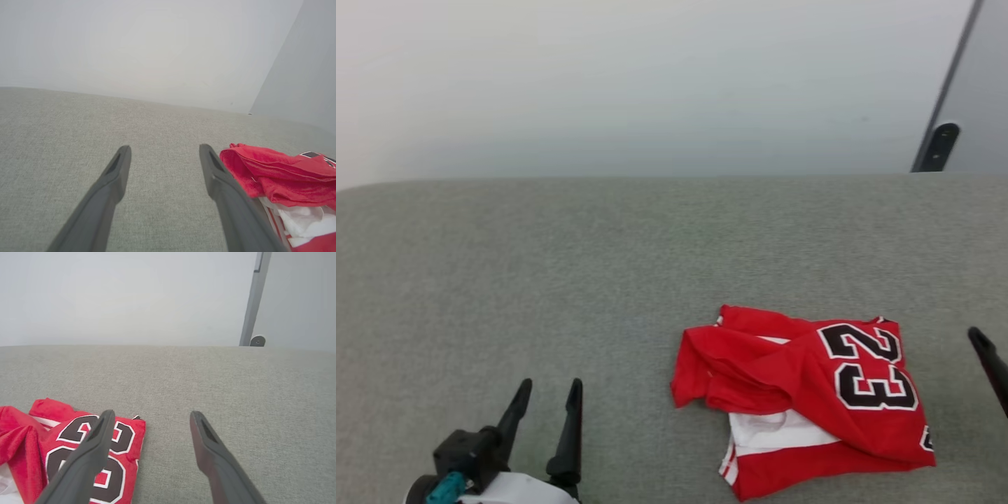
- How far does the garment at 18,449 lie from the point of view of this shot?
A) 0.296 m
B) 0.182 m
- B
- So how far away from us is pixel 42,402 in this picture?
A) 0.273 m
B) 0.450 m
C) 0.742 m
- A
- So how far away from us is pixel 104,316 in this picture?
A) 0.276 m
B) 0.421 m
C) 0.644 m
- C
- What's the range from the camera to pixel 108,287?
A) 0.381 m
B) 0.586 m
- B
